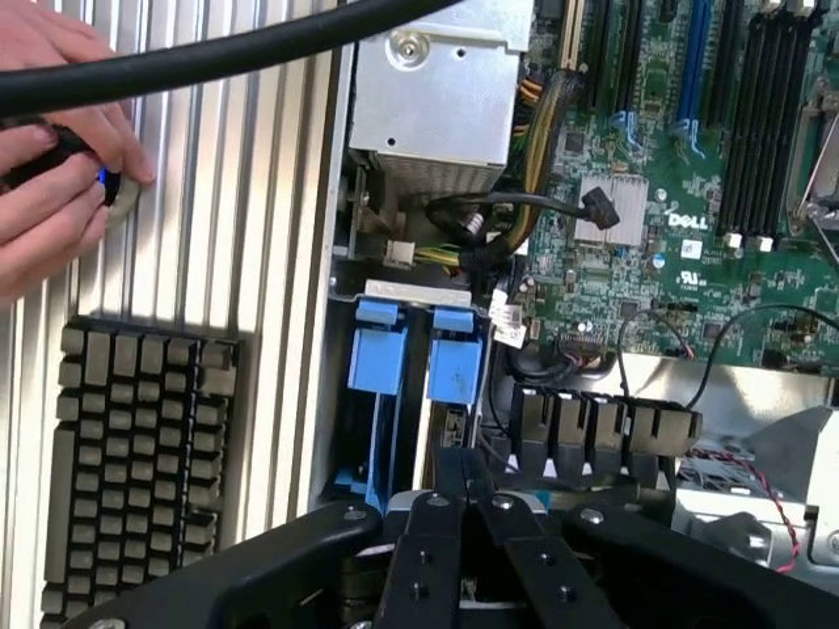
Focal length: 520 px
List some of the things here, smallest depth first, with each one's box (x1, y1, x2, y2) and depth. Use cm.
1. blue drive bracket: [427, 308, 482, 405], 21.8 cm
2. blue drive bracket: [347, 300, 408, 396], 22.0 cm
3. black cable connector: [582, 187, 620, 231], 28.8 cm
4. black RAM slot: [763, 13, 821, 233], 32.9 cm
5. black RAM slot: [615, 0, 644, 111], 33.0 cm
6. black RAM slot: [587, 0, 614, 110], 33.0 cm
7. black RAM slot: [705, 0, 743, 126], 33.1 cm
8. silver heat sink: [574, 174, 649, 246], 33.4 cm
9. black RAM slot: [717, 14, 767, 236], 33.9 cm
10. black RAM slot: [747, 14, 798, 237], 34.3 cm
11. black RAM slot: [737, 20, 787, 236], 34.3 cm
12. green motherboard: [518, 0, 839, 373], 35.0 cm
13. black keyboard: [42, 318, 239, 629], 35.3 cm

